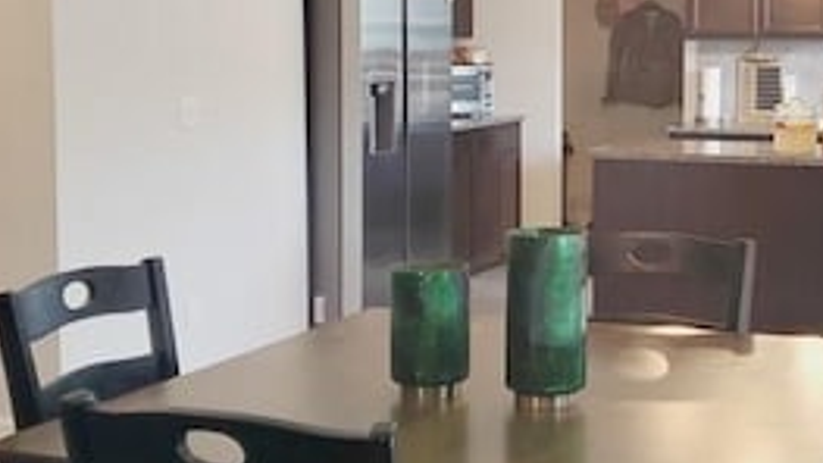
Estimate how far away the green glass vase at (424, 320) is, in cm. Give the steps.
Edge pixels: (430, 263), (429, 391)
Real size ≈ 19.3 cm
Size in the image = √((430 - 429)² + (391 - 263)²) = 128 px
Focal length ≈ 1530 px
Depth = focal length · real size / size in the image = 1530 · 19.3 / 128 = 230.7 cm
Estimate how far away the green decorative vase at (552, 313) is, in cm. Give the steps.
Edge pixels: (547, 227), (547, 400)
Real size ≈ 25.3 cm
Size in the image = 400 - 227 = 173 px
Depth = focal length · real size / size in the image = 1530 · 25.3 / 173 = 223.8 cm
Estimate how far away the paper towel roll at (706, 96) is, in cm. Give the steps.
Edge pixels: (711, 63), (708, 128)
Real size ≈ 34.7 cm
Size in the image = √((711 - 708)² + (128 - 63)²) = 65 px
Depth = focal length · real size / size in the image = 1530 · 34.7 / 65 = 816.8 cm
